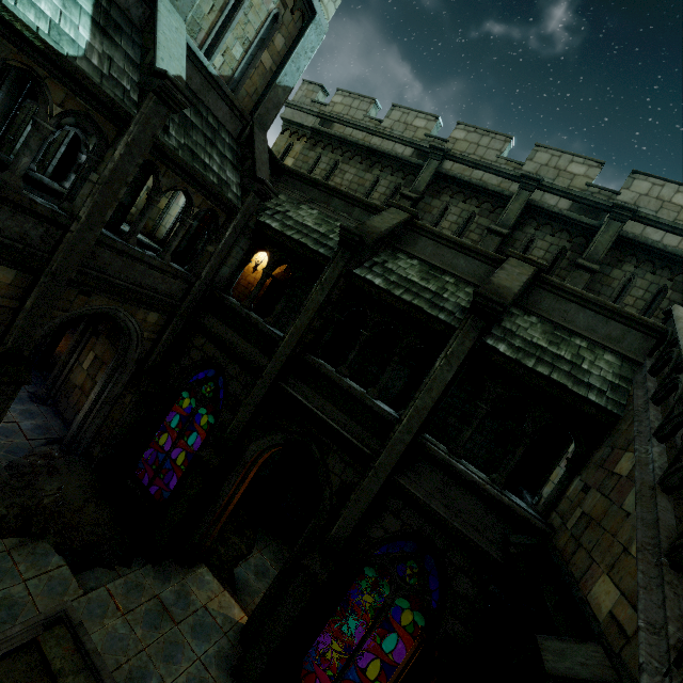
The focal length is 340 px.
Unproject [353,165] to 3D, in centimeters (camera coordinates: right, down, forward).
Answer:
(52, -748, 1455)

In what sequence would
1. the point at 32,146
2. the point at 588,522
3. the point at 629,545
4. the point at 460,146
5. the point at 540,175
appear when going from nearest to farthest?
1. the point at 629,545
2. the point at 588,522
3. the point at 32,146
4. the point at 540,175
5. the point at 460,146

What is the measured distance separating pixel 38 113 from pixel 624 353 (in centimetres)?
1190

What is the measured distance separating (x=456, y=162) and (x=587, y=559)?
12598mm

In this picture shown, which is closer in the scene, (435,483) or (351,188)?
(435,483)

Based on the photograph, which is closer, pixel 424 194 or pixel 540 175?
pixel 540 175

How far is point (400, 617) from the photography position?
44.9ft

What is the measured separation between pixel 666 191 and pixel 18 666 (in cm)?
1854

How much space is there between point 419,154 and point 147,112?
9974 mm

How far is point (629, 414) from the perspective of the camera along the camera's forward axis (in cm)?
599

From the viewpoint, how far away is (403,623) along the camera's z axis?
1348 cm

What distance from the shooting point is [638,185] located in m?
10.5

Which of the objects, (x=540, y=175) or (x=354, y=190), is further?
(x=354, y=190)

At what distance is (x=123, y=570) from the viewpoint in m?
7.91

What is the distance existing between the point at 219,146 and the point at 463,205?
849 cm

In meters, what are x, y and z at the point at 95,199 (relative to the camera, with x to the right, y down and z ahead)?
(-4.77, -2.76, 6.62)

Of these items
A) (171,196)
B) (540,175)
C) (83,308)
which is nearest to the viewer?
(83,308)

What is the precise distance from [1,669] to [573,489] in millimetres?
10098

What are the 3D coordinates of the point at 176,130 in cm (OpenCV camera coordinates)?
(-361, -461, 748)

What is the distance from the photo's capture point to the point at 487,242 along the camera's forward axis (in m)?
11.4

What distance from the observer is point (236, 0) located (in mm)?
8344

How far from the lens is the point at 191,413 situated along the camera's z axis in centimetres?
963

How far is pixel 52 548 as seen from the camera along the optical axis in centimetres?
741
